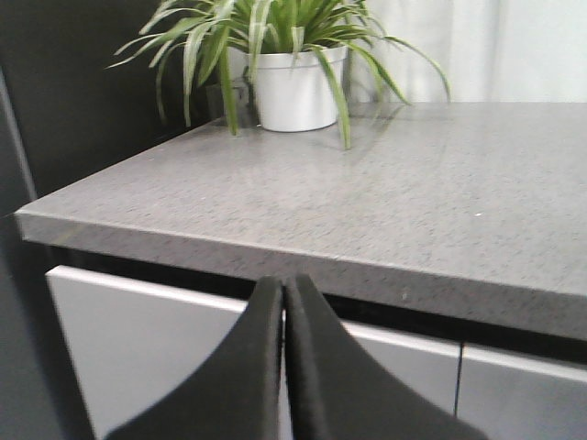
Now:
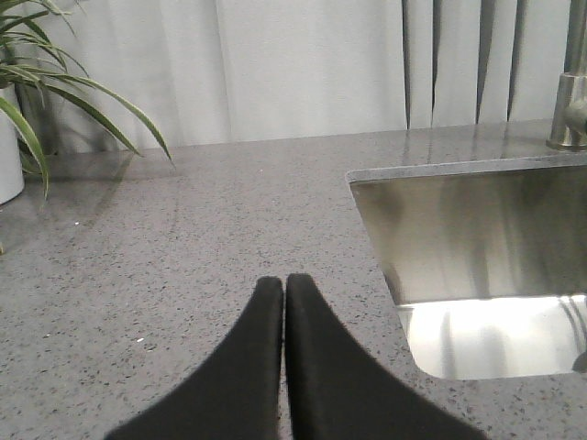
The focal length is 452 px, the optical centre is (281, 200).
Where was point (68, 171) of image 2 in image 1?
[360, 111]
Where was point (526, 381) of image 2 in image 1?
out of view
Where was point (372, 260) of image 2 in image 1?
out of view
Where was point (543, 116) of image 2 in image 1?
out of view
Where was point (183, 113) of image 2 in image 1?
[452, 73]
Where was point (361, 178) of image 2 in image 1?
out of view
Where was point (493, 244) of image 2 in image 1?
out of view
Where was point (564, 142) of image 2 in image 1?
out of view
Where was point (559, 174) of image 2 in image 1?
out of view
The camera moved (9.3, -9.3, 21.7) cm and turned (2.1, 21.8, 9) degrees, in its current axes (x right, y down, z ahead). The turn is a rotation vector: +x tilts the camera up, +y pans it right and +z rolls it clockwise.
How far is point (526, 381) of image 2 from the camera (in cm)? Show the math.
Same point in image 1: out of view, so can't triangulate
Estimated depth ≈ 23.8 cm
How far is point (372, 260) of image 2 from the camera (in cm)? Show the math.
Same point in image 1: out of view, so can't triangulate
Estimated depth ≈ 36.2 cm
